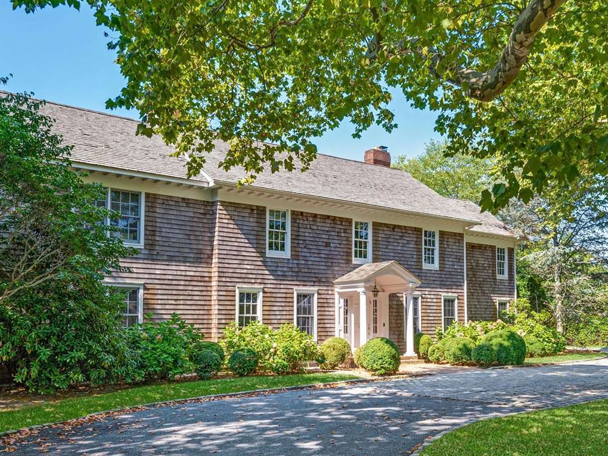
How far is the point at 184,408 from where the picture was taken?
34.0ft

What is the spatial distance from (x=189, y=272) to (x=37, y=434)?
8.75 m

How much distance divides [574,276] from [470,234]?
6809mm

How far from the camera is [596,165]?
4.29 m

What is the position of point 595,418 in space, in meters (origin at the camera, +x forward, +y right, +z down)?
(8.14, 4.61, 3.00)

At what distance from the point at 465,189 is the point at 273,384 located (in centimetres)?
3794

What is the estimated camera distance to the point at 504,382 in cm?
1359

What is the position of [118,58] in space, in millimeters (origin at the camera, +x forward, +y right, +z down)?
(7203, -2282, -2066)

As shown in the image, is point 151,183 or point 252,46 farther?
point 151,183

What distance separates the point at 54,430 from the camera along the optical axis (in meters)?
8.51

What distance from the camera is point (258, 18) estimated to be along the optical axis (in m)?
9.71

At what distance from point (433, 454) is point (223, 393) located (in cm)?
652

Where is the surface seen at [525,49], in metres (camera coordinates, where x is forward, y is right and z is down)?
(5.68, 2.26, -1.79)

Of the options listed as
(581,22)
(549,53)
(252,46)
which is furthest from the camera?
(549,53)

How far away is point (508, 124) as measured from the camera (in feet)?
28.9

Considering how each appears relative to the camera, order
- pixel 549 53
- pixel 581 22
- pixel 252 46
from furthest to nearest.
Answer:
1. pixel 549 53
2. pixel 252 46
3. pixel 581 22

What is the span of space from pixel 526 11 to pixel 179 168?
42.9 feet

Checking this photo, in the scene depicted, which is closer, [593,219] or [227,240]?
[227,240]

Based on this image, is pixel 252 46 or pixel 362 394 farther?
pixel 362 394

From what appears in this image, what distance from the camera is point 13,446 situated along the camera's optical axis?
759 centimetres

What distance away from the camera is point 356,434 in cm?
796

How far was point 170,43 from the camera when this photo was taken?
694cm

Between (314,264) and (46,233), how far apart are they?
9435 millimetres
